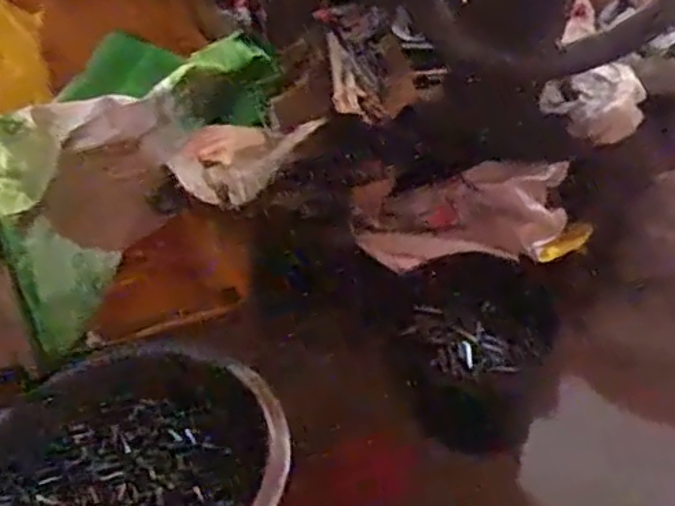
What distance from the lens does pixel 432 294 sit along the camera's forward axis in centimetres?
111.9

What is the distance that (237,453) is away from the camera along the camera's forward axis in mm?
977

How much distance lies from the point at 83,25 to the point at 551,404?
949 millimetres

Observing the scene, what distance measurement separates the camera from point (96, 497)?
3.061ft

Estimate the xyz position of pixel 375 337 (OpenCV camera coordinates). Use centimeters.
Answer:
(5.6, 12.4, 114.5)

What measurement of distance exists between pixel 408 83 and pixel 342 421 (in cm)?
49.9

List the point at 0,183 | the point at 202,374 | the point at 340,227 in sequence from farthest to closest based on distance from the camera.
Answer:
the point at 340,227 → the point at 202,374 → the point at 0,183

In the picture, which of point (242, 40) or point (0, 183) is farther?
point (242, 40)

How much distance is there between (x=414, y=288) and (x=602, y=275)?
0.866 ft

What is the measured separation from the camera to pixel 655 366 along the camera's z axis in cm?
114.0

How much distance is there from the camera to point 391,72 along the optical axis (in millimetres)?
1009

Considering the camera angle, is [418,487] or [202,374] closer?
[202,374]

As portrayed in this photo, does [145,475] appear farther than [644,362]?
No

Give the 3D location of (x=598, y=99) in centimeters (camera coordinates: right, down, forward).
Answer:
(32.5, -19.1, 98.0)

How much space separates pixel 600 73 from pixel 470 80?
6.29 inches

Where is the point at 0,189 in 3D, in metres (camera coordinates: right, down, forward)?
(-0.389, -0.074, 0.881)

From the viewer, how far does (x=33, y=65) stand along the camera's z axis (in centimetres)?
129.0

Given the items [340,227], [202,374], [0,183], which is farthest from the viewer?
[340,227]

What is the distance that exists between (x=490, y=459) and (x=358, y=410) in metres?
0.20

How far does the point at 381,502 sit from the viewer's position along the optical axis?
1118mm

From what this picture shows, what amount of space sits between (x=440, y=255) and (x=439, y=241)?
21 millimetres

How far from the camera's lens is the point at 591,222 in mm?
1092

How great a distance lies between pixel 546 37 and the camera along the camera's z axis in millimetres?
969
